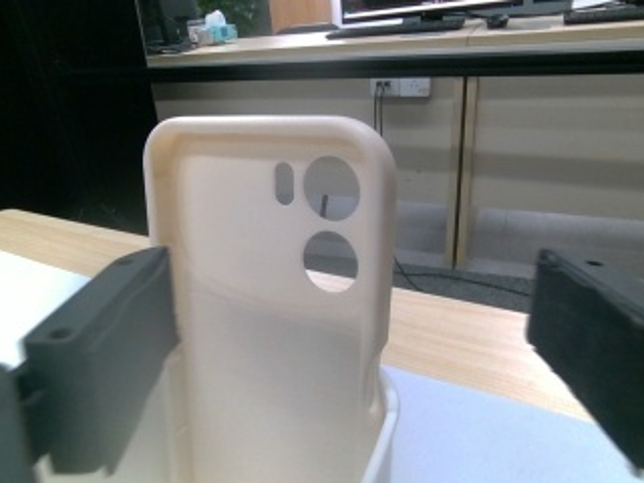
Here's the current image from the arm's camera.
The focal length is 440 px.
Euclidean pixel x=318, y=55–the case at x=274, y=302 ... 110.6 centimeters
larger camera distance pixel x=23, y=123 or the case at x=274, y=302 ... pixel x=23, y=123
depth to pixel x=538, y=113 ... 115.2 centimeters
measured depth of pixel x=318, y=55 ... 112.5 centimeters
